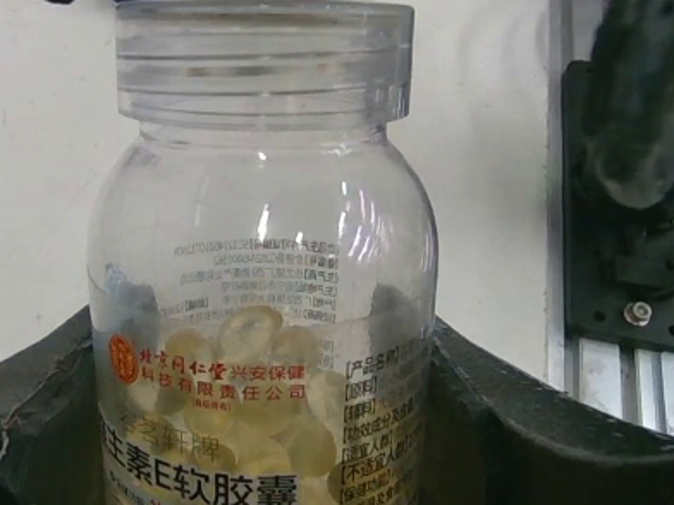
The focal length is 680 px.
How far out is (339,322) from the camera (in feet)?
0.27

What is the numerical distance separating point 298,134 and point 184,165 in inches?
0.58

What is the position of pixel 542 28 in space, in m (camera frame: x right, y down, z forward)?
(0.145, -0.160, 0.488)

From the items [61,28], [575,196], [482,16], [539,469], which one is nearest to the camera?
[539,469]

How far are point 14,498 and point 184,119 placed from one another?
0.05 meters

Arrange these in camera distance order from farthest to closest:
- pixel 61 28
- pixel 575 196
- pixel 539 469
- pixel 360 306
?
pixel 61 28 > pixel 575 196 > pixel 360 306 > pixel 539 469

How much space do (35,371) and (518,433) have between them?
6.3cm

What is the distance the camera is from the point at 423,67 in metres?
0.46

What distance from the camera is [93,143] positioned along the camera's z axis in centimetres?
40.9

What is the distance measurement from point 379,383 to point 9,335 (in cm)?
31.9

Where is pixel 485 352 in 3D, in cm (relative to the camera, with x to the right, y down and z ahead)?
(2.2, 1.5, 10.6)

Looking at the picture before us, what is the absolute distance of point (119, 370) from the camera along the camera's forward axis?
0.283 feet

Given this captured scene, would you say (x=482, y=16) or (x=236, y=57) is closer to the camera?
(x=236, y=57)

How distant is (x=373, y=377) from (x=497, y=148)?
371 mm

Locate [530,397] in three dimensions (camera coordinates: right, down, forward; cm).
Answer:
(2.4, 1.8, 8.9)

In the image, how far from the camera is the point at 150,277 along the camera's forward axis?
0.08 metres

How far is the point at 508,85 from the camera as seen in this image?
46.2 centimetres

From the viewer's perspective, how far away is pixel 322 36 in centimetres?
7.6

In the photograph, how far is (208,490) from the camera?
0.08 meters

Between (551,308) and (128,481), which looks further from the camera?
(551,308)

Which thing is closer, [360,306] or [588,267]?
[360,306]

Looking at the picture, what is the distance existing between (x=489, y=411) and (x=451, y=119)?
1.244 feet

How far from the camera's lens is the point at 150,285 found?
0.271 ft
